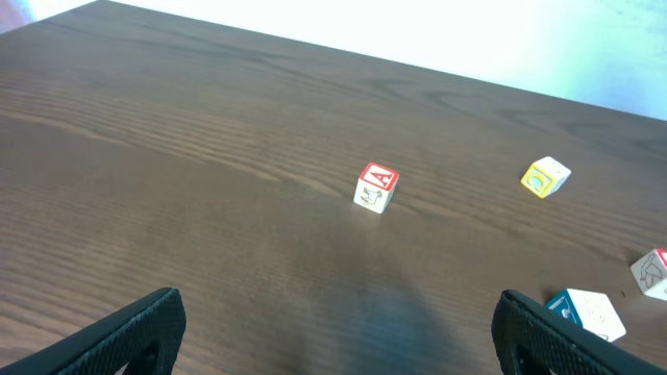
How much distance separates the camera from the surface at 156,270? 25.0 cm
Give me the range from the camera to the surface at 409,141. 41.5 cm
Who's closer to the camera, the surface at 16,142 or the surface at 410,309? the surface at 410,309
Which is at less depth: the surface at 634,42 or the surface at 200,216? the surface at 200,216
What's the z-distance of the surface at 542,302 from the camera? 27.6 cm
